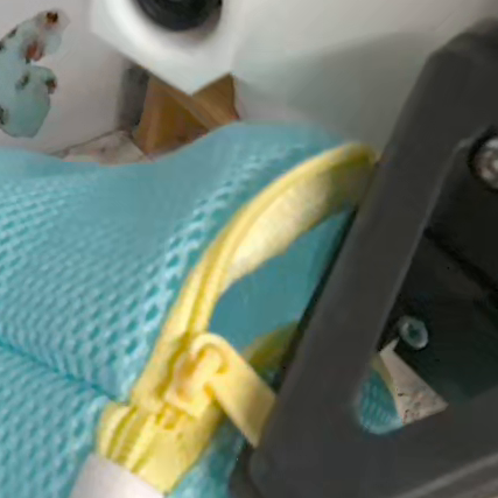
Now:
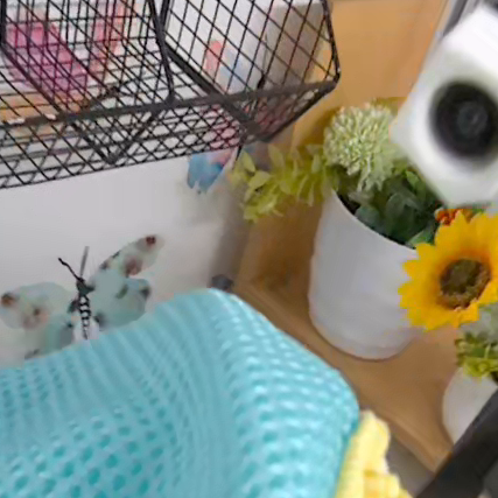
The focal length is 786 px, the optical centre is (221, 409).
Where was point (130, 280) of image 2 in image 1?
[31, 67]
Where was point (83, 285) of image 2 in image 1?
out of view
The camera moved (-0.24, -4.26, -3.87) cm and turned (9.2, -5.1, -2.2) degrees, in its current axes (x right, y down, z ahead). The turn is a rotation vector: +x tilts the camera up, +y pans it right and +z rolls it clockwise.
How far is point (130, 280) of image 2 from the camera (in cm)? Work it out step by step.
In image 1: (31, 67)
Lens distortion: small, but non-square pixels can throw off triangulation
Depth by eye ≈ 66.4 cm
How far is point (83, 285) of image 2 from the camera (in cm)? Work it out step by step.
In image 1: out of view, so can't triangulate
Depth by eye ≈ 63.5 cm
